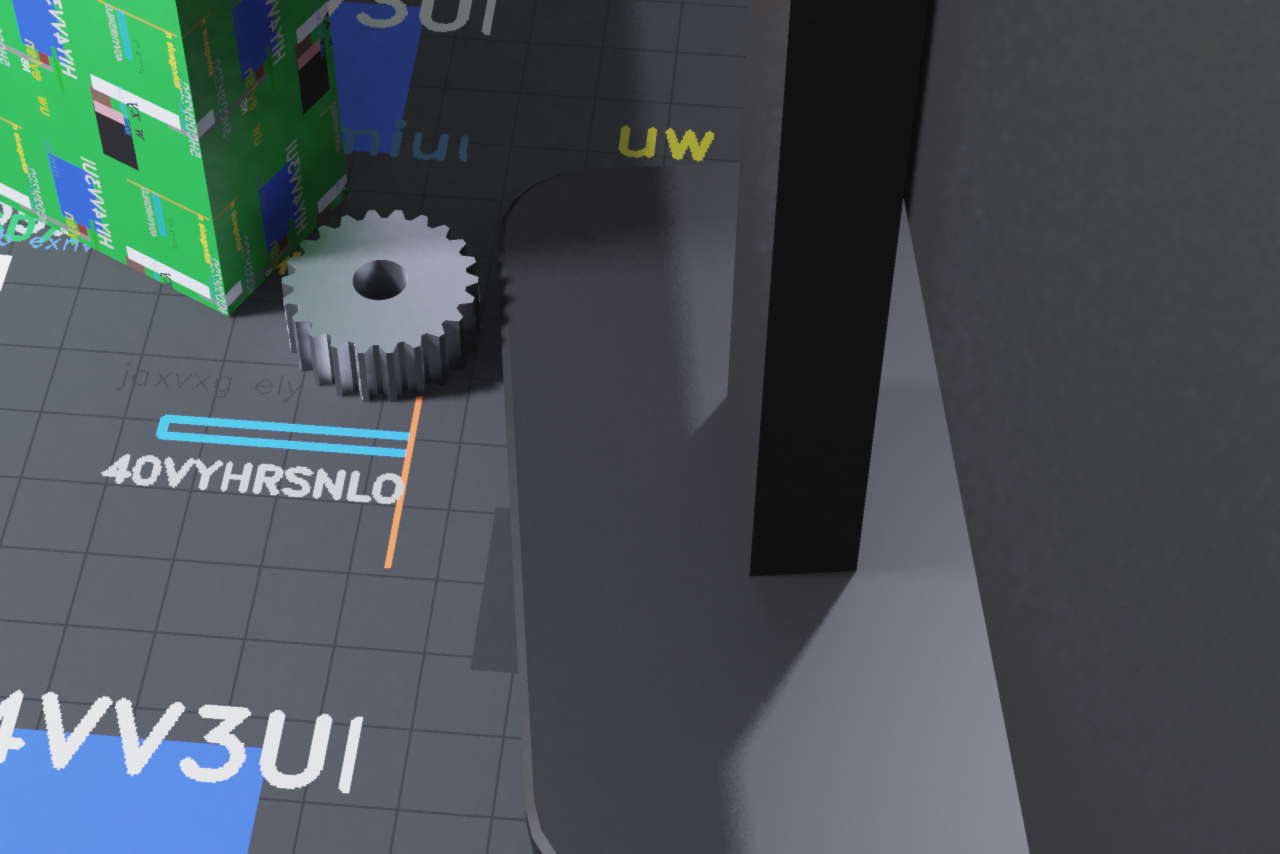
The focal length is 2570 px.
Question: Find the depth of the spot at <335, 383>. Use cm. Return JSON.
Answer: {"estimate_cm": 63.9}

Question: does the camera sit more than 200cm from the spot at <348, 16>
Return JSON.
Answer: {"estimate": false}

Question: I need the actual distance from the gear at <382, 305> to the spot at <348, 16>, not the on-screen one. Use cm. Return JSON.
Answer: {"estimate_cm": 13.1}

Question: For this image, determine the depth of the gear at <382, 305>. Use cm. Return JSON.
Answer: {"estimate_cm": 63.7}

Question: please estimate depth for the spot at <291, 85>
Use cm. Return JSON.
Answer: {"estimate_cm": 63.6}

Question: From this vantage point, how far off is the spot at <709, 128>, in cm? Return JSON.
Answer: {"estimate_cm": 70.5}

